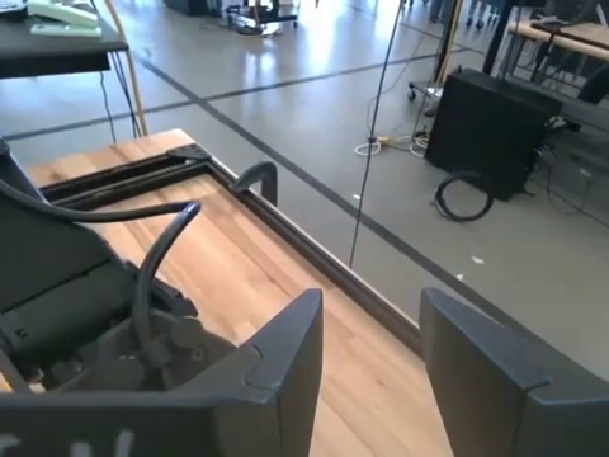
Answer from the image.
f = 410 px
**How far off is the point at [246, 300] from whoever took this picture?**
563 mm.

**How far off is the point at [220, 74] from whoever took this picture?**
3545 mm.

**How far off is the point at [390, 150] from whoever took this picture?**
2769 mm.

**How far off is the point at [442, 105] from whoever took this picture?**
2423 mm.

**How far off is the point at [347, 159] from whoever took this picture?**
2616 mm.

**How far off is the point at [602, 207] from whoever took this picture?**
2422 mm.

